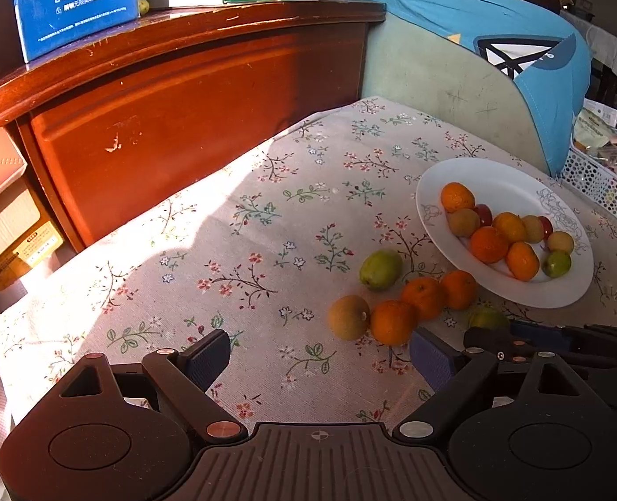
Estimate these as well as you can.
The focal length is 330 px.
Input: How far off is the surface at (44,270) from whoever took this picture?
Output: Maybe 344 millimeters.
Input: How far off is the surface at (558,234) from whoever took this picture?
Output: Maybe 243 millimeters.
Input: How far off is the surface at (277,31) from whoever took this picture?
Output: Maybe 294 millimeters.
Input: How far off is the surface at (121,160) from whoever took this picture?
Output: Maybe 253 millimeters.
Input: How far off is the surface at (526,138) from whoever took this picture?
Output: Maybe 345 millimeters.
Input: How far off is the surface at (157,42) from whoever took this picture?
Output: Maybe 202 millimeters.
